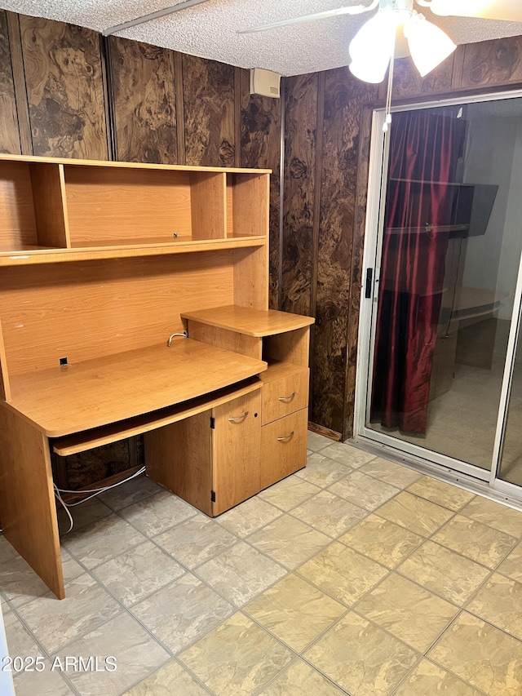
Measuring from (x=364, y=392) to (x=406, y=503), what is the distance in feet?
2.81

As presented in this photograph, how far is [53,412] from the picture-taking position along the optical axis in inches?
79.6

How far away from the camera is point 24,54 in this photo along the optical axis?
227 cm

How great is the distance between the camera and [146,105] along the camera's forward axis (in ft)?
8.97

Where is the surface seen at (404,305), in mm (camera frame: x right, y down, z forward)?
(882, -261, 3203)

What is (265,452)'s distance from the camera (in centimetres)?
293

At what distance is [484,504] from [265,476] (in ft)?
3.99

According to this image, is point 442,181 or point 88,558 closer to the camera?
point 88,558

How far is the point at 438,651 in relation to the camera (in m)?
1.93

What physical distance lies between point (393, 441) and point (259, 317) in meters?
1.27

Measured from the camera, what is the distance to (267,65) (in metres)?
3.07

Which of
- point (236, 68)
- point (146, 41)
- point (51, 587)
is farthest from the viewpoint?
point (236, 68)

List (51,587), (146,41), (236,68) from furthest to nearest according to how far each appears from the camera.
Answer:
(236,68) → (146,41) → (51,587)

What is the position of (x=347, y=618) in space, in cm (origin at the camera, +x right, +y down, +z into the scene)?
(35, 108, 208)

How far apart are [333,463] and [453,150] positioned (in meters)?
1.96

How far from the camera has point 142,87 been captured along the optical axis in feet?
8.85

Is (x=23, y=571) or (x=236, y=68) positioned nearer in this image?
(x=23, y=571)

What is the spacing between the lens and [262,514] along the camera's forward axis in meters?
2.75

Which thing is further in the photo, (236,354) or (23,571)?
(236,354)

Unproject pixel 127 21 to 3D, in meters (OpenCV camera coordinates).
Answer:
(-0.59, -1.45, 2.31)

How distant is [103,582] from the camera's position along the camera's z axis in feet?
7.41

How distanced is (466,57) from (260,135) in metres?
1.29

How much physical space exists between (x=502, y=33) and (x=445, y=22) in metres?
0.34
